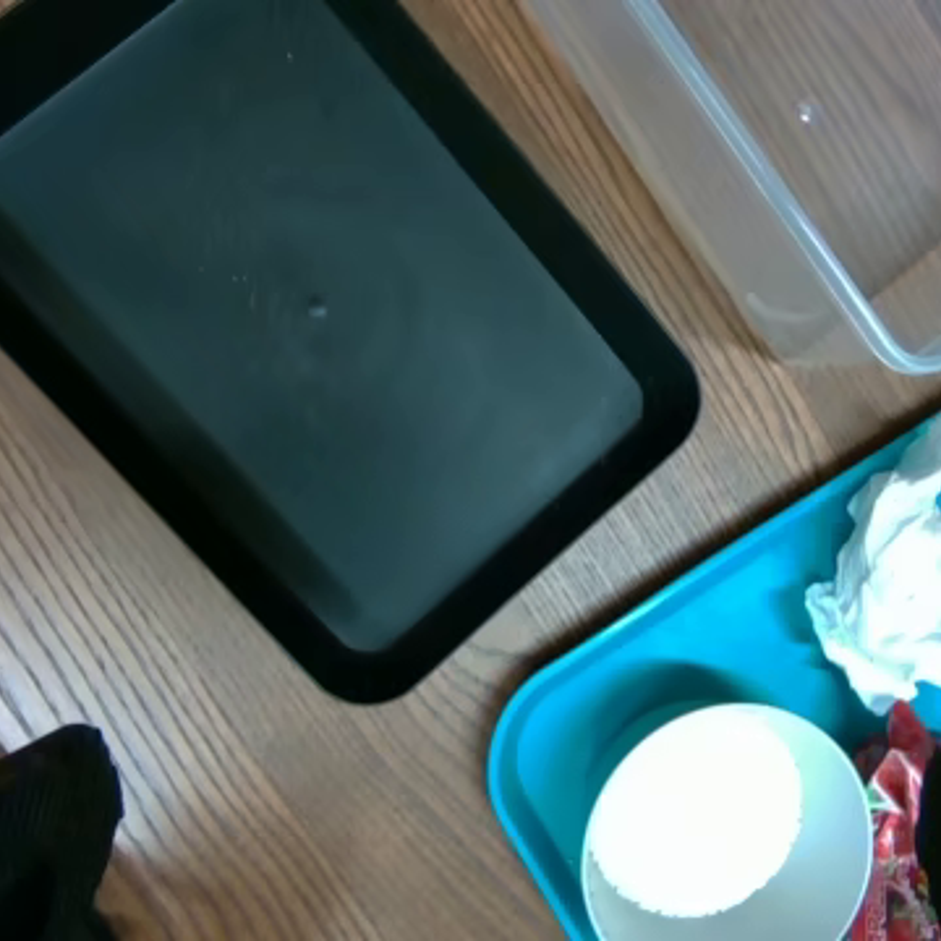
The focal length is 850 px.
Required end-effector translation to the black tray seen at [213, 194]? Reply in plain English.
4.8 inches to the left, 0.9 inches up and 11.0 inches forward, gripper frame.
